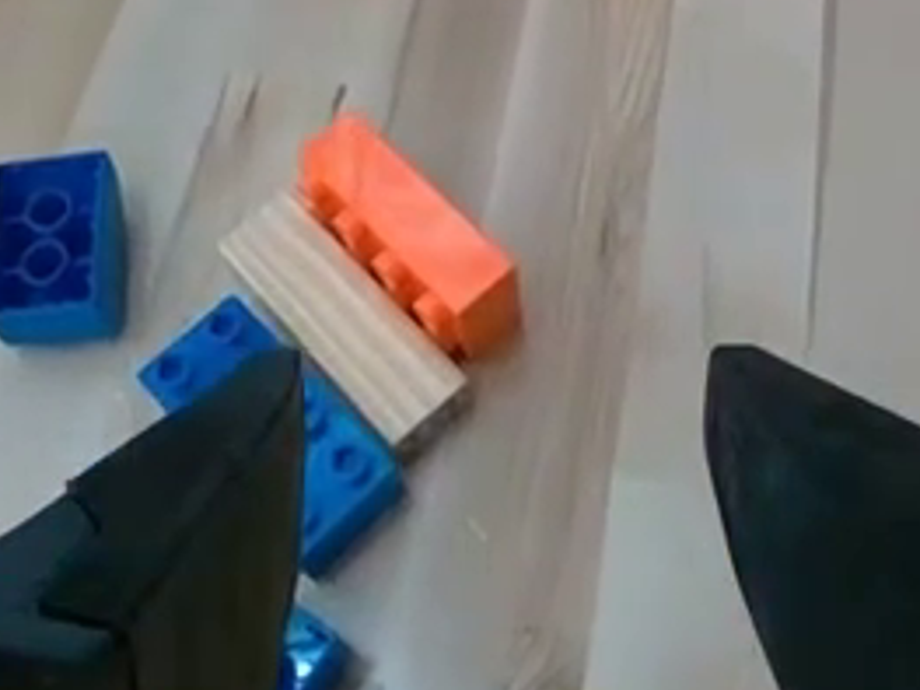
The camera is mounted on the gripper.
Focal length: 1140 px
To widen the gap between the orange studded block near (x=376, y=201) and the blue block near (x=50, y=302), which way in the picture should the orange studded block near (x=376, y=201) be slid, left or right? Answer: Right
Sweeping across the image from its left edge, which of the orange studded block near (x=376, y=201) or the blue block near (x=50, y=302) would the gripper draw level with first? Answer: The blue block
